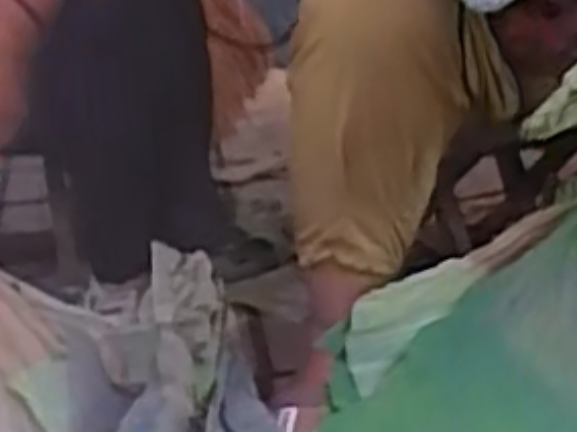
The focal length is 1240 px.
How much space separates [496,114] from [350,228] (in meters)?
0.217

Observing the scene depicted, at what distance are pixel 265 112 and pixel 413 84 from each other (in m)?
1.101

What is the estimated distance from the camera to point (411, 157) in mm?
1065

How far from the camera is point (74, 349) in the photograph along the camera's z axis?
3.851ft

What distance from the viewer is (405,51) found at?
1.038 m

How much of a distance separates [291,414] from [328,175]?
267 mm

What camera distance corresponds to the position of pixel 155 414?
1.054 metres

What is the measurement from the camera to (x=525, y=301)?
1.145 meters

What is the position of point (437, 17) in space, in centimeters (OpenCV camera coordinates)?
(12.3, -16.4, 102.9)

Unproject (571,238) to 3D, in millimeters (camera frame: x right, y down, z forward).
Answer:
(268, 21, 1159)

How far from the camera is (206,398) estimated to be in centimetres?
109.6

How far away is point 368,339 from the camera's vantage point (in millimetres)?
1151

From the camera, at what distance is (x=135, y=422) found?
3.426 ft

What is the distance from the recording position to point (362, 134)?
3.381 feet

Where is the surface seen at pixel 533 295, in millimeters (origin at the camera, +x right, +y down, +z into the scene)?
(229, 74, 1147)

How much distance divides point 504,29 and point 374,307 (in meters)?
0.281

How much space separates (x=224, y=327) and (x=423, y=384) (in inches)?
7.57

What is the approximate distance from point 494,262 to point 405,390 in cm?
14.8
